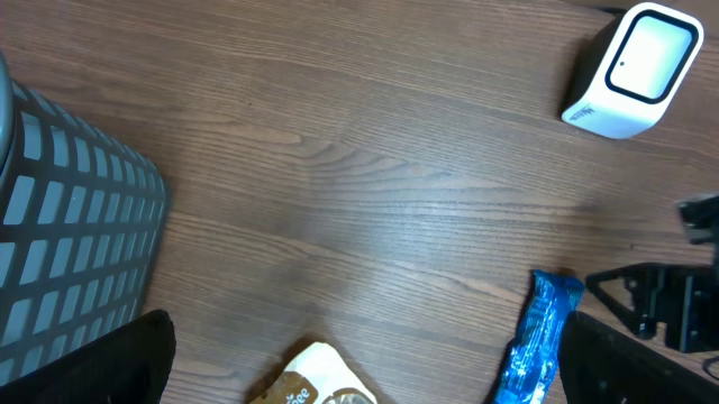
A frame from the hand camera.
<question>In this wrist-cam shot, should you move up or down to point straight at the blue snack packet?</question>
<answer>down</answer>
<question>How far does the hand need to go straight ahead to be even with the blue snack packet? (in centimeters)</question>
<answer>22.7 cm</answer>
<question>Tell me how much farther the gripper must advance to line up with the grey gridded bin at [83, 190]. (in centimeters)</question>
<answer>15.0 cm</answer>
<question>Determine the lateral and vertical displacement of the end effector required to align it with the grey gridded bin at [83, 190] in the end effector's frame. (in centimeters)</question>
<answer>left 18.6 cm; down 2.7 cm</answer>
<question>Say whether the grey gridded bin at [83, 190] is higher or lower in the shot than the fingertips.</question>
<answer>higher</answer>
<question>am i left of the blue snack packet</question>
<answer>yes</answer>
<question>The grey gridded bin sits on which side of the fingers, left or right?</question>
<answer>left</answer>
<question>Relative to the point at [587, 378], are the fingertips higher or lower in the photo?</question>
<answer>higher</answer>
